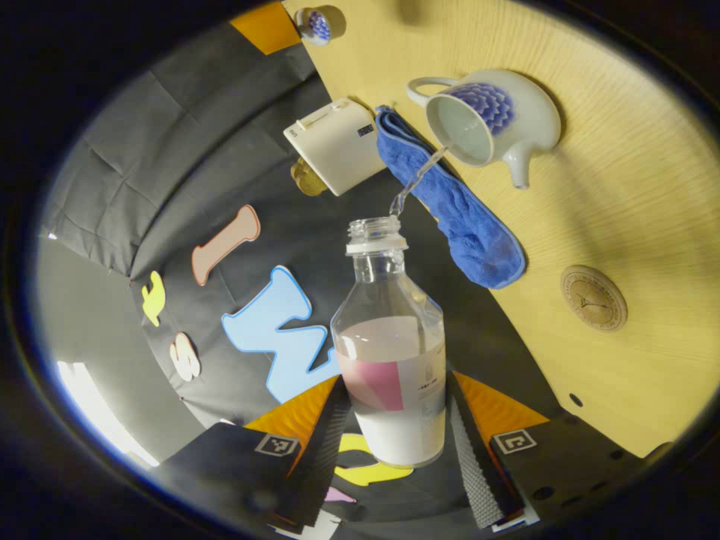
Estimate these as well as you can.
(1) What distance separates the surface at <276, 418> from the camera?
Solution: 8 cm
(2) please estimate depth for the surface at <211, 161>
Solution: 77 cm
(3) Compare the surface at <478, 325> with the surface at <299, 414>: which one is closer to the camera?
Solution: the surface at <299, 414>
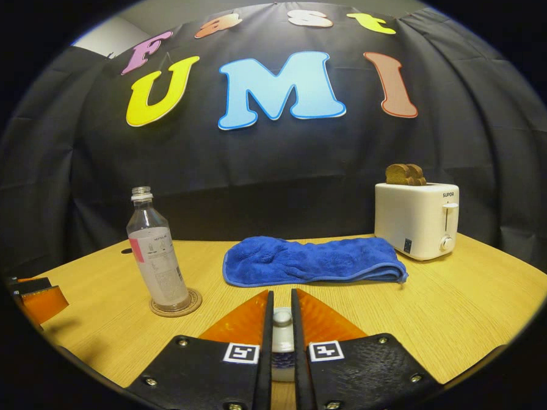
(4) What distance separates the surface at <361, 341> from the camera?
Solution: 6 cm
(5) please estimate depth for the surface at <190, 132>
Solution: 55 cm
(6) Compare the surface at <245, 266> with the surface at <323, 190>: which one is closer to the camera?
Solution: the surface at <245, 266>
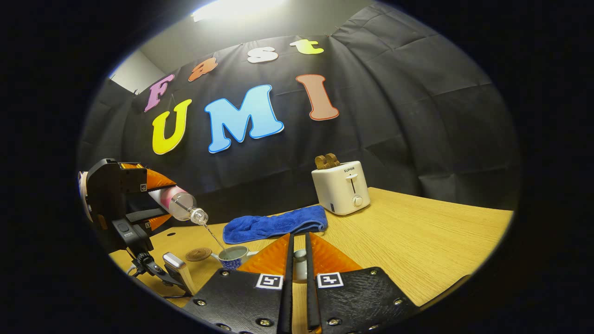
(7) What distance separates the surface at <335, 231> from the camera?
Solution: 32 cm
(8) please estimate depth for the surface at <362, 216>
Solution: 36 cm
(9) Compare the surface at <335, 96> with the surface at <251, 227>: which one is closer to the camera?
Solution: the surface at <251, 227>
